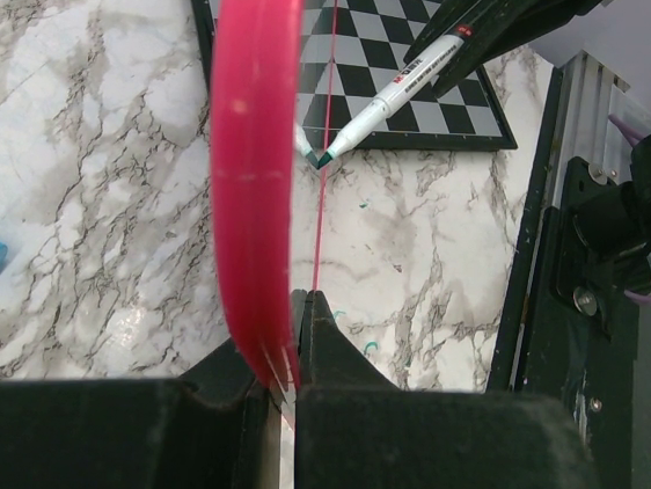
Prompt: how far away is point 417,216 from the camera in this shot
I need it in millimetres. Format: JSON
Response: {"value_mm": 413}

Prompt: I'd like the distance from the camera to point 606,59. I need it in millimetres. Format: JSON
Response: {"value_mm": 649}

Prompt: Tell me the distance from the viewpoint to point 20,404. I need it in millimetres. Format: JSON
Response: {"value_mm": 33}

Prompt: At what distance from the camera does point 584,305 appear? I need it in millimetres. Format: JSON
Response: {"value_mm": 448}

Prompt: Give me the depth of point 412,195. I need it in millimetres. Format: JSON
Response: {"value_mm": 420}

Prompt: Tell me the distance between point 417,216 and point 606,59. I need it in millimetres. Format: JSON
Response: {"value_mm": 460}

